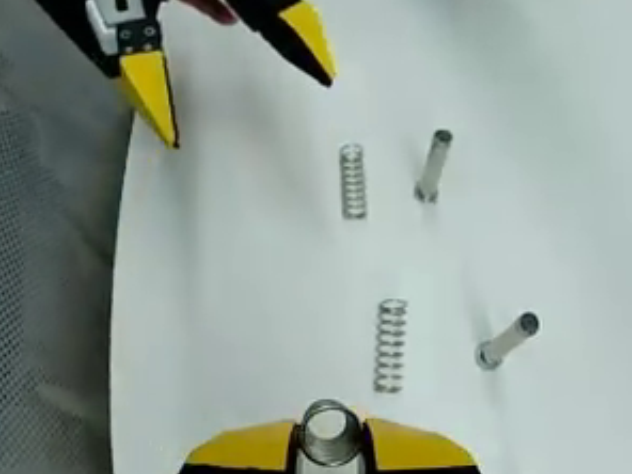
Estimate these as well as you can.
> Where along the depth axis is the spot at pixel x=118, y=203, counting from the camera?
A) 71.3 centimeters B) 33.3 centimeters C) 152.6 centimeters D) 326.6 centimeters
B) 33.3 centimeters
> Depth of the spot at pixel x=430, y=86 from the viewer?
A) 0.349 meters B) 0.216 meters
A) 0.349 meters
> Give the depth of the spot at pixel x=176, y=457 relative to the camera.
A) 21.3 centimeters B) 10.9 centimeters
A) 21.3 centimeters
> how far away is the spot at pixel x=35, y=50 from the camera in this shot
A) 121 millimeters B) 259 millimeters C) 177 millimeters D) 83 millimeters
B) 259 millimeters
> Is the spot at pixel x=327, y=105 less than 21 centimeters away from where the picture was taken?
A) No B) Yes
A) No
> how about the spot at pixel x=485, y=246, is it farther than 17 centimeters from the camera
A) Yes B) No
A) Yes
